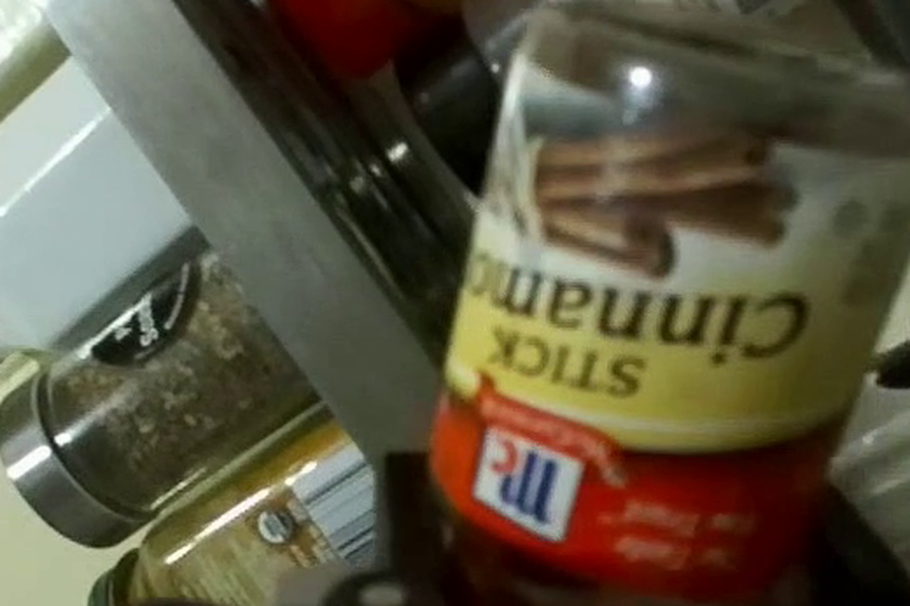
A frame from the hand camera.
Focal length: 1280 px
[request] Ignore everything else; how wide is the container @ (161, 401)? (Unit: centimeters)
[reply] 3.9cm.
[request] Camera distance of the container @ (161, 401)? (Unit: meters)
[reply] 0.278m.
